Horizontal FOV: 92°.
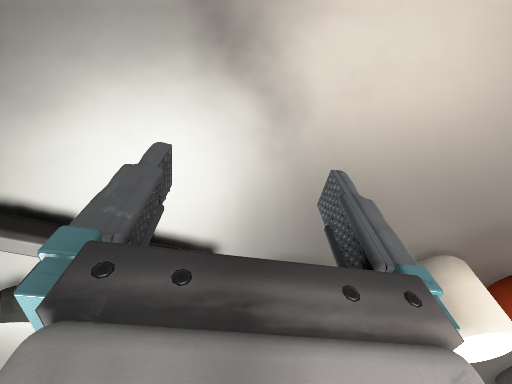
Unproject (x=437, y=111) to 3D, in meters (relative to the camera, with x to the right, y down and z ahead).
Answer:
(0.148, -0.066, 0.202)

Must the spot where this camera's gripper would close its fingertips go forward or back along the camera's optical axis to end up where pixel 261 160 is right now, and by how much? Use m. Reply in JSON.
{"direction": "forward", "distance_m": 0.075}

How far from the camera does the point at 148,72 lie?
18.1cm

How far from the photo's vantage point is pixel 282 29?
0.166m

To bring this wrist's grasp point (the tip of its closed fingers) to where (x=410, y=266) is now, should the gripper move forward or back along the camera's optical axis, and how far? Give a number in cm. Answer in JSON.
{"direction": "back", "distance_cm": 6.4}

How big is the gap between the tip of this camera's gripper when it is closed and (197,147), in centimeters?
8.8

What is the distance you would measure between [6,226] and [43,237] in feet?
0.118

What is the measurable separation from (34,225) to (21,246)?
0.075 feet

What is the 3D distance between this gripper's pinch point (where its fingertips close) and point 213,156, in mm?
84

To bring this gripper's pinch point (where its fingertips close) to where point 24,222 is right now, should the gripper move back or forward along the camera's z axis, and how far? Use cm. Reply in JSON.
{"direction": "forward", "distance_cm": 10.6}

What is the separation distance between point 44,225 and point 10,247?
0.036m

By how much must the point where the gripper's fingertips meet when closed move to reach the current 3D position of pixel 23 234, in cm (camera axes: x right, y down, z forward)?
(-23.3, 5.3, 9.7)

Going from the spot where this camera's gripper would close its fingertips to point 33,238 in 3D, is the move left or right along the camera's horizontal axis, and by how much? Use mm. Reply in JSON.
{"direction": "left", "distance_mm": 224}

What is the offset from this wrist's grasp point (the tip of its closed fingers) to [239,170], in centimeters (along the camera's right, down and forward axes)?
(-1.2, -1.1, 8.2)

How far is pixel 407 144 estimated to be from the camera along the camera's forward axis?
0.220m

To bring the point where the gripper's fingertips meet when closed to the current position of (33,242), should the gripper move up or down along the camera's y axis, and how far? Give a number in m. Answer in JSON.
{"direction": "down", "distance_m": 0.061}

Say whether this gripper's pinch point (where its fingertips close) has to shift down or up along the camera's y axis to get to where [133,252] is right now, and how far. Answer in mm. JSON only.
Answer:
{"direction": "down", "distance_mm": 25}

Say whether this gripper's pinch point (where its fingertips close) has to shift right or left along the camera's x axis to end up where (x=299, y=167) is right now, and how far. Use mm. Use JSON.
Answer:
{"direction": "right", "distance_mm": 44}

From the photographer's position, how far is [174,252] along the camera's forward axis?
0.065 metres

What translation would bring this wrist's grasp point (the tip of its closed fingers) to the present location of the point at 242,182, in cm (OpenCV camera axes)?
(-1.0, 0.0, 9.1)
